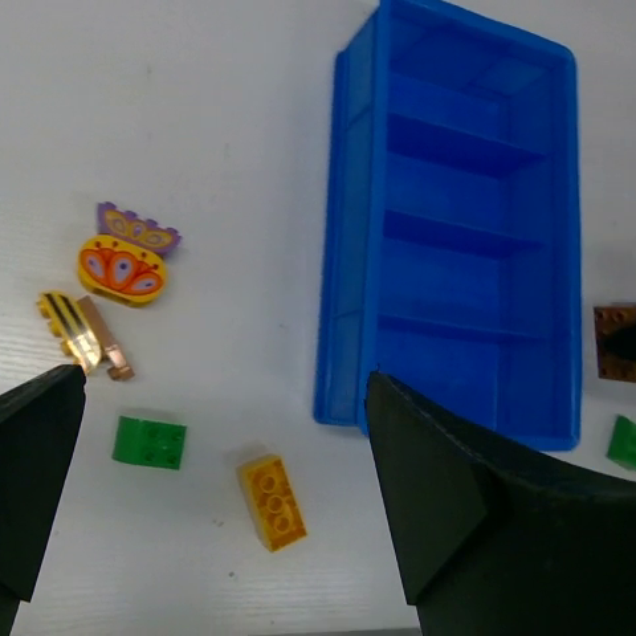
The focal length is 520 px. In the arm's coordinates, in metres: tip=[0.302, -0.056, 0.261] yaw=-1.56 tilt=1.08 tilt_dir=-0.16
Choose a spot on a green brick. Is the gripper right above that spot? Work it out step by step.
Green brick: pixel (146, 443)
Going straight down, the gripper lands at: (132, 400)
Offset right in the image ≈ 0.010 m
Offset up in the image ≈ -0.031 m
Image right, in the arm's axes = (cos(yaw), sin(yaw)) = (cos(-1.56), sin(-1.56)) = (0.011, -1.000)
Image up, in the arm's axes = (-sin(yaw), cos(yaw)) = (1.000, 0.011)
Move = offset right × image right + offset up × image up = 0.010 × (0.011, -1.000) + (-0.031) × (1.000, 0.011) = (-0.031, -0.010) m
Target = tip + move = (0.302, -0.056) + (-0.031, -0.010) = (0.271, -0.066) m
Length of the move = √((-0.031)² + (-0.010)²) = 0.033 m
Lined up (within 0.02 m)? 0.033 ≥ 0.02, so no
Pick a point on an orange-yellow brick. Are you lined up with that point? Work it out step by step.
Orange-yellow brick: pixel (273, 506)
Going straight down, the gripper lands at: (132, 400)
Offset right in the image ≈ 0.106 m
Offset up in the image ≈ -0.078 m
Image right, in the arm's axes = (cos(yaw), sin(yaw)) = (cos(-1.56), sin(-1.56)) = (0.011, -1.000)
Image up, in the arm's axes = (-sin(yaw), cos(yaw)) = (1.000, 0.011)
Move = offset right × image right + offset up × image up = 0.106 × (0.011, -1.000) + (-0.078) × (1.000, 0.011) = (-0.077, -0.107) m
Target = tip + move = (0.302, -0.056) + (-0.077, -0.107) = (0.225, -0.163) m
Length of the move = √((-0.077)² + (-0.107)²) = 0.132 m
Lined up (within 0.02 m)? 0.132 ≥ 0.02, so no
